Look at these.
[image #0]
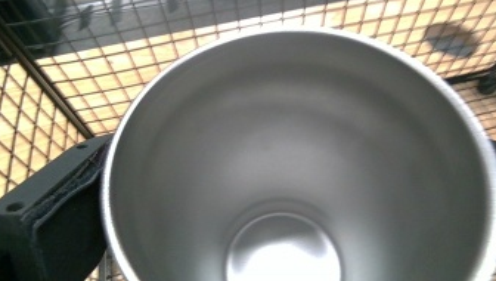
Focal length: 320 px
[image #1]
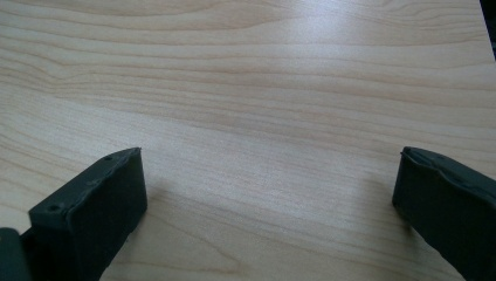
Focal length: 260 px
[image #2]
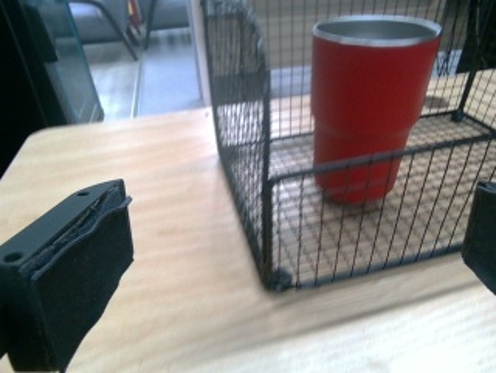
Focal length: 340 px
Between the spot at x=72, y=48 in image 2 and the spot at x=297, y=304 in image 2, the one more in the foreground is the spot at x=297, y=304 in image 2.
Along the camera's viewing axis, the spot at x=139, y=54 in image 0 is 31.5 cm out.
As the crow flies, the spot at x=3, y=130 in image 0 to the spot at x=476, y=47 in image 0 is 42.0 cm.
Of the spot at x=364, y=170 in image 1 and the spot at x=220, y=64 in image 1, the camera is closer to the spot at x=364, y=170 in image 1.
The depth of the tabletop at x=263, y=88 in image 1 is 12.1 cm.
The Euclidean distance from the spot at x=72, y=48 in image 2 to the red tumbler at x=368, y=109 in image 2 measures 163.7 cm.
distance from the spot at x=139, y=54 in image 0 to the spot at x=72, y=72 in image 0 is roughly 6.3 cm
